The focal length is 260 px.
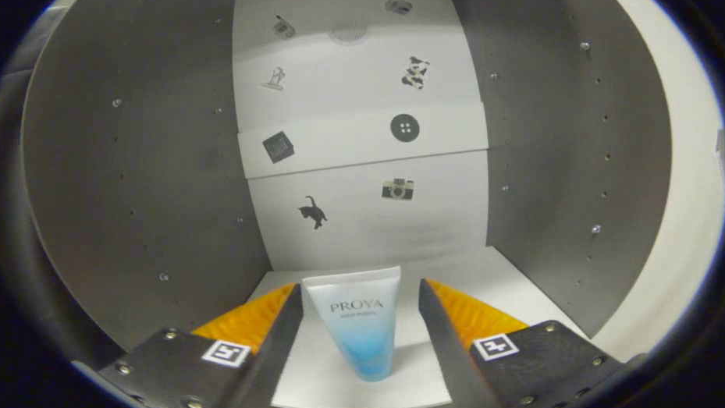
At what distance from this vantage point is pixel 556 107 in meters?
0.16

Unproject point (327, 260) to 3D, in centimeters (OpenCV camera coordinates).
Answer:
(-5.3, 9.9, 37.5)

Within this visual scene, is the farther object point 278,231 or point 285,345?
point 278,231

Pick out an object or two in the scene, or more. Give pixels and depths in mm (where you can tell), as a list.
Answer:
- cabinet [631,161]
- white-and-blue cosmetic tube [359,328]
- white back panel [363,90]: 309 mm

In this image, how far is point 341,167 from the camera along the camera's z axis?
337mm

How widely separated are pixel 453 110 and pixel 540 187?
0.558 ft

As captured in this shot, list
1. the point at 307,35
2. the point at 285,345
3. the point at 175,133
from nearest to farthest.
the point at 285,345
the point at 175,133
the point at 307,35

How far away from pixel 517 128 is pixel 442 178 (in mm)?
132

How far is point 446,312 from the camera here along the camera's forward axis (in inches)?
4.37

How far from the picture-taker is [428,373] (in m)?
0.16

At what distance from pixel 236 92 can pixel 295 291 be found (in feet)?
1.06

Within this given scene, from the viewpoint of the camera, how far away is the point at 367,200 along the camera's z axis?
13.78 inches

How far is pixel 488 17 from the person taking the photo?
201 millimetres

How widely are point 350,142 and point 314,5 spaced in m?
0.26

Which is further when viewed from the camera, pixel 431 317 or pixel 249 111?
pixel 249 111

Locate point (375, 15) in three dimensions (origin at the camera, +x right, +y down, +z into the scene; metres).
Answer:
(0.020, -0.311, 0.274)

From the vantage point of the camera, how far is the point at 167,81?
6.49 inches

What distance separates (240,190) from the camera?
0.32 meters
